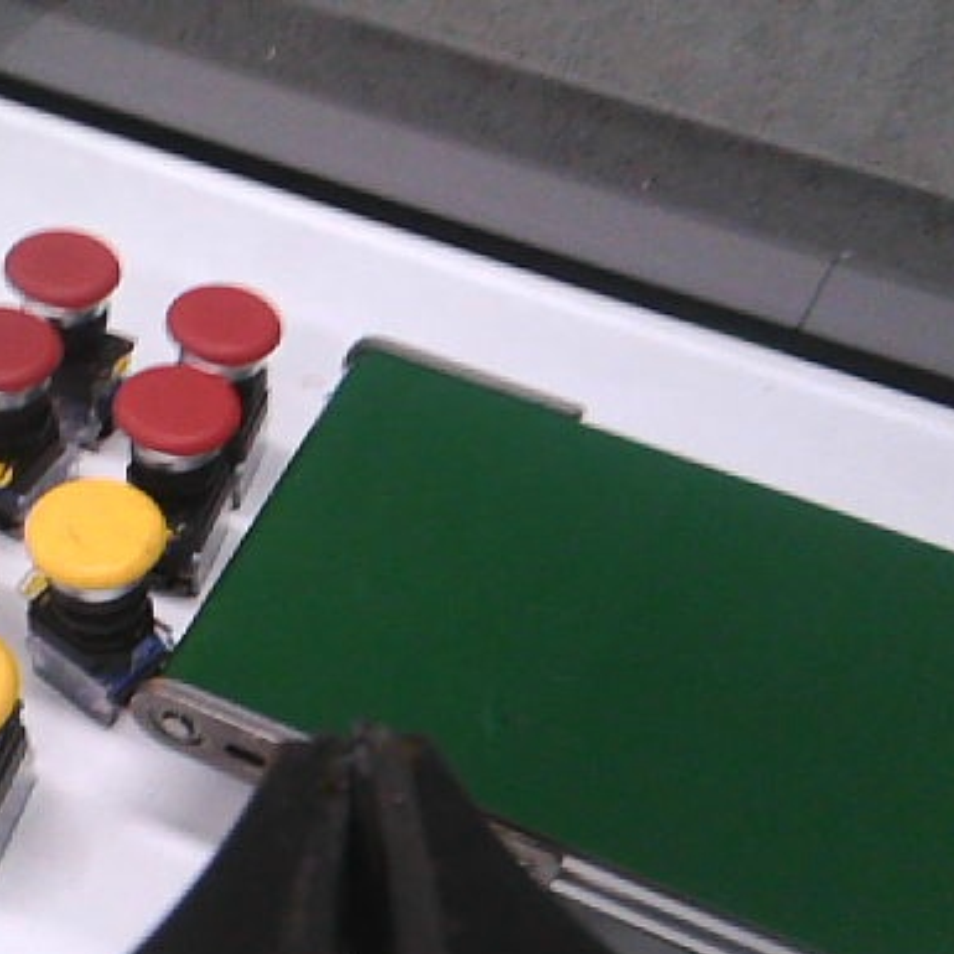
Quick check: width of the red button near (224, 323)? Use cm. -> 3.6 cm.
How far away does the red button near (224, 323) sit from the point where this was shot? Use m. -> 0.393 m.
